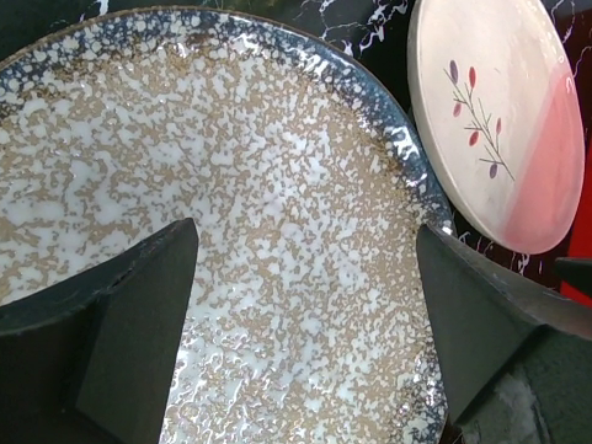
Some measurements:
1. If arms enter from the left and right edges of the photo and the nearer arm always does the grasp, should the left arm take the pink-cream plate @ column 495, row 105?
no
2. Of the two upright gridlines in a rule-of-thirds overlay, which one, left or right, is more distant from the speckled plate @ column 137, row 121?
right
